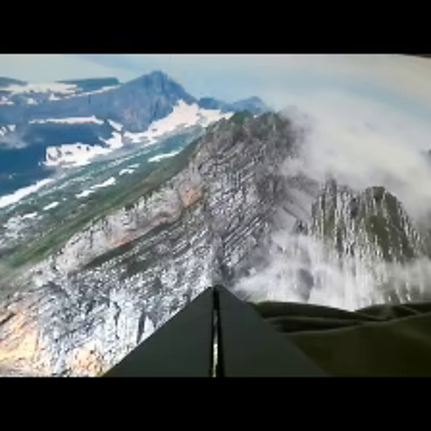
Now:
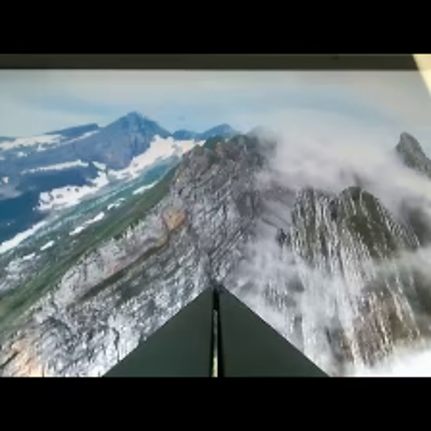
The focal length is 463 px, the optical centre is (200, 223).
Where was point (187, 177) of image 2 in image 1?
[209, 152]
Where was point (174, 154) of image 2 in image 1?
[197, 124]
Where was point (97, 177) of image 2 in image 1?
[111, 138]
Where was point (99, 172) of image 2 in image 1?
[114, 132]
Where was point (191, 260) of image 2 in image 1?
[203, 241]
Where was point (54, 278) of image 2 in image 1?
[58, 241]
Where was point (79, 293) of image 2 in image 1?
[83, 261]
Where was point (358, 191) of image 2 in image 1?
[382, 191]
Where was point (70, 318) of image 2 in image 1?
[70, 286]
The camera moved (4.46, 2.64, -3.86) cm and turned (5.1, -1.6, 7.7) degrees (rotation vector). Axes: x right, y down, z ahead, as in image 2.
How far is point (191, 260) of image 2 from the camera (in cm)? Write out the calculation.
Same point in image 1: (203, 241)
Lens distortion: small
With the camera's turn undone = (203, 241) rotated by (-5.1, 1.6, -7.7) degrees = (221, 281)
Parallax in x = 221 − 191 = 30 px
Pixels from centre = 221 − 200 = 21 px
Depth = (focal length × move right − pixels from centre × move ahead) ÷ parallax = (463 × 4.46 − 21 × (-3.86)) ÷ 30 = (2064.98 − (-81.06)) ÷ 30 = 2146.04 ÷ 30 = 71.5 cm
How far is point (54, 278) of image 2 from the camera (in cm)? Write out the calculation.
Same point in image 1: (58, 241)
Lens distortion: small
With the camera's turn undone = (58, 241) rotated by (-5.1, 1.6, -7.7) degrees = (77, 300)
Parallax in x = 77 − 54 = 23 px
Pixels from centre = 77 − 200 = -123 px
Depth = (focal length × move right − pixels from centre × move ahead) ÷ parallax = (463 × 4.46 − (-123) × (-3.86)) ÷ 23 = (2064.98 − 474.78) ÷ 23 = 1590.2 ÷ 23 = 69.1 cm
